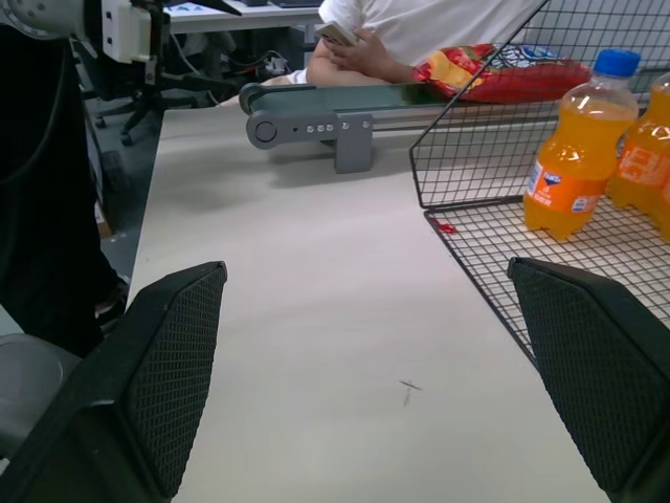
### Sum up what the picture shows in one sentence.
A gripper is held over a white table with a wire basket of orange drinks, a small conveyor and a person holding a phone in the background.

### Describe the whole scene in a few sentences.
Two dark gripper fingers with textured pads reach over a pale tabletop. On the right, a black wire basket holds bottles of orange drink, with a shiny red and yellow packet near it, and a small green-belted conveyor stands at the far end of the table. Behind it, a person in a white top holds a phone.

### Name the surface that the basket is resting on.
A plain white tabletop

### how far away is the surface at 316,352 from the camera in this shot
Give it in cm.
around 28.6 centimetres

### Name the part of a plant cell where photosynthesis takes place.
The chloroplast

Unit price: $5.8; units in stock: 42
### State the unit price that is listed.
The unit price is $5.8.

